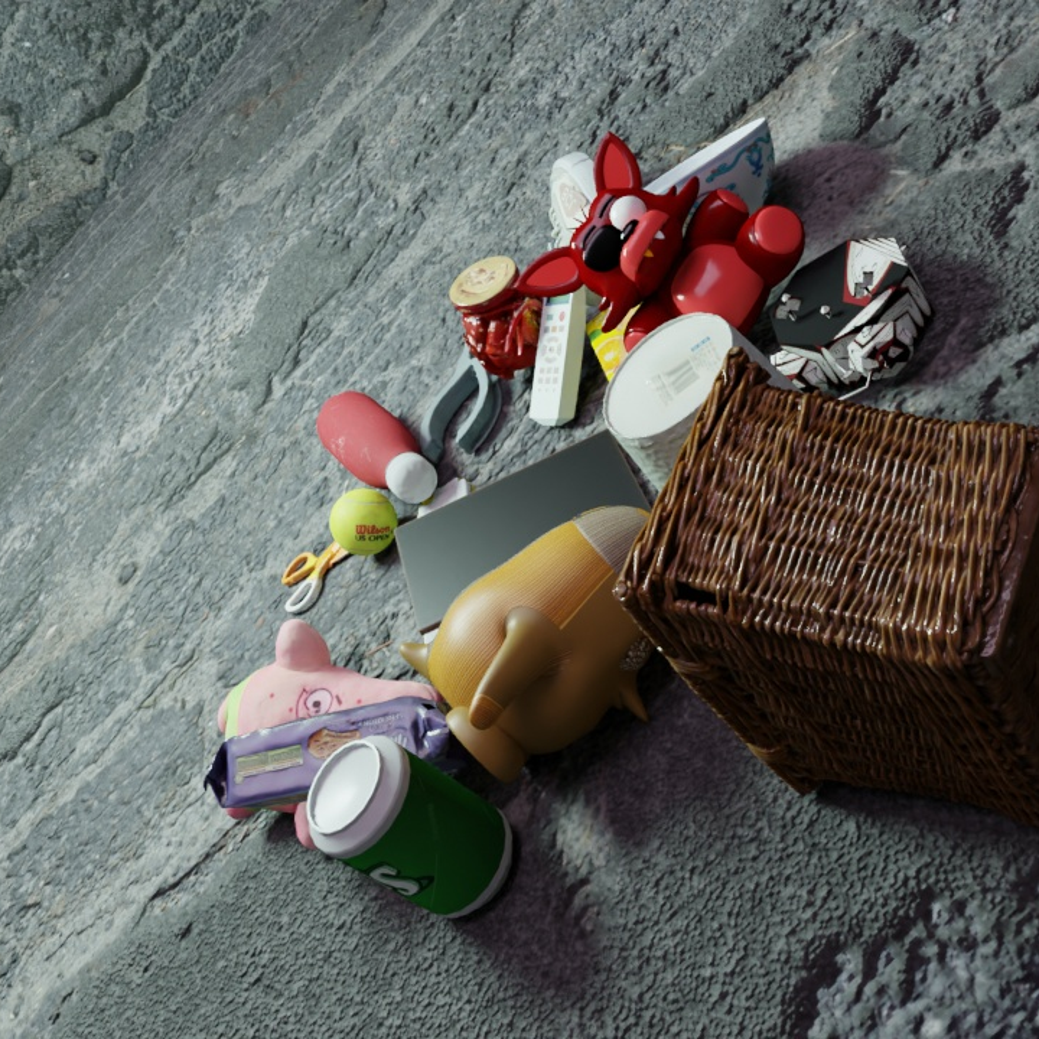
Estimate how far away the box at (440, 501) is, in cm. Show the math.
Edge pixels: (466, 479), (423, 638)
Physical span across the line of sight ≈ 14.7 cm
Apparent span = √((466 − 423)² + (638 − 479)²) = 165 px
Focal length ≈ 1320 px
Distance = focal length × physical span ÷ apparent span = 1320 × 14.7 ÷ 165 = 117.6 cm
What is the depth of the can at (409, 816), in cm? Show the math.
Edge pixels: (318, 771), (502, 887)
Physical span across the line of sight ≈ 15.3 cm
Apparent span = √((502 − 318)² + (887 − 771)²) = 218 px
Distance = focal length × physical span ÷ apparent span = 1320 × 15.3 ÷ 218 = 92.6 cm
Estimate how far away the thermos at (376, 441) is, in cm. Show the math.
Edge pixels: (326, 400), (431, 497)
Physical span across the line of sight ≈ 14.2 cm
Apparent span = √((431 − 326)² + (497 − 400)²) = 143 px
Distance = focal length × physical span ÷ apparent span = 1320 × 14.2 ÷ 143 = 131.1 cm
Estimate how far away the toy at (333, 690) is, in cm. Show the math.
Edge pixels: (430, 685), (298, 840)
Physical span across the line of sight ≈ 17.2 cm
Apparent span = √((430 − 298)² + (840 − 685)²) = 204 px
Distance = focal length × physical span ÷ apparent span = 1320 × 17.2 ÷ 204 = 111.3 cm
